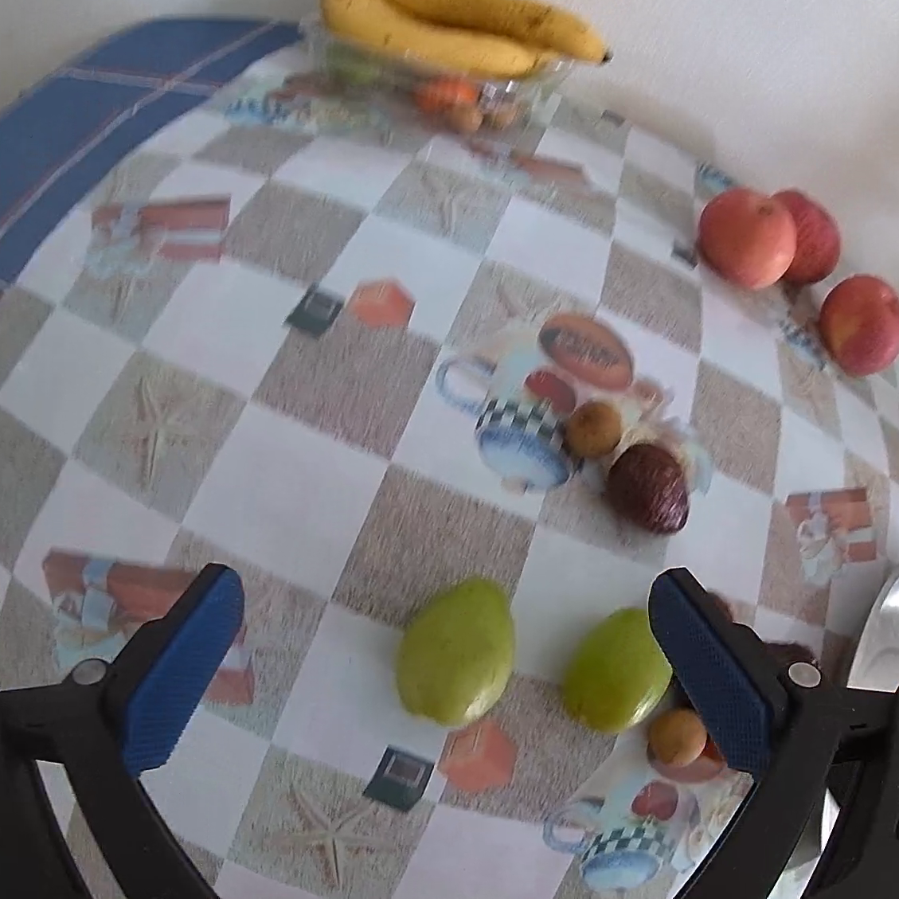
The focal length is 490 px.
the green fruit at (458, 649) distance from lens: 13.9 centimeters
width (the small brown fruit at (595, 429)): 2.4 centimeters
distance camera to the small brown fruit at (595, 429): 19.7 centimeters
